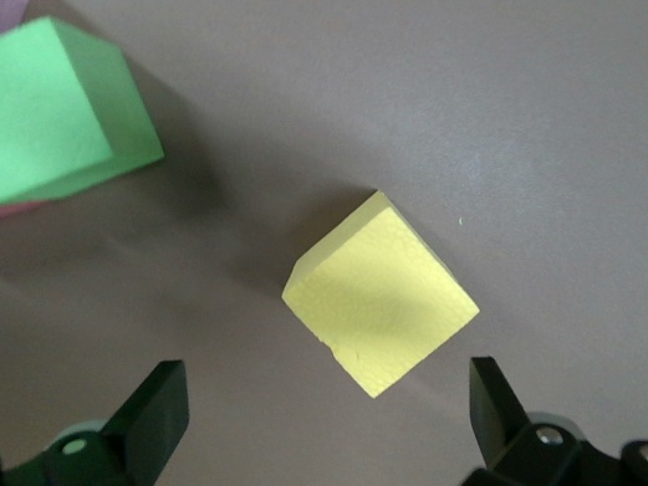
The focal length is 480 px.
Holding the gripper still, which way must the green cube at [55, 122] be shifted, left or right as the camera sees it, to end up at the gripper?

right

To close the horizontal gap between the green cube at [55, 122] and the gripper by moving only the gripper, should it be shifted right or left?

left

